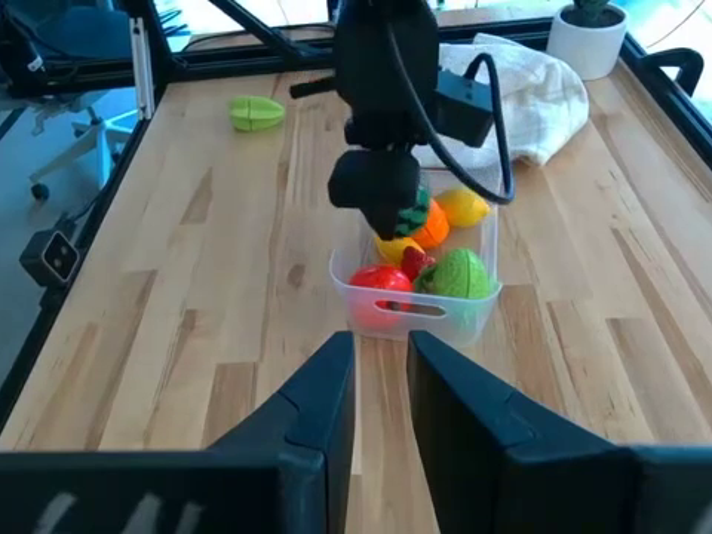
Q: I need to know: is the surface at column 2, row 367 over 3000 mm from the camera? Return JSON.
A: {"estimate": false}
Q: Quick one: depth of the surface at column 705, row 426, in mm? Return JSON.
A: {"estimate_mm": 365}
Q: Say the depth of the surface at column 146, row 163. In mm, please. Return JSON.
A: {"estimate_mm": 646}
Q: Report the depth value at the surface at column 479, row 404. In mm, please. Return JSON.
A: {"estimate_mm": 70}
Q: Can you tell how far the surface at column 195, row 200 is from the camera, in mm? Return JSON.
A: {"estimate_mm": 586}
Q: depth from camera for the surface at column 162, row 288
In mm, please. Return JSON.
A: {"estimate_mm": 497}
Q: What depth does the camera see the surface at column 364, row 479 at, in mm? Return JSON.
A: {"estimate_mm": 357}
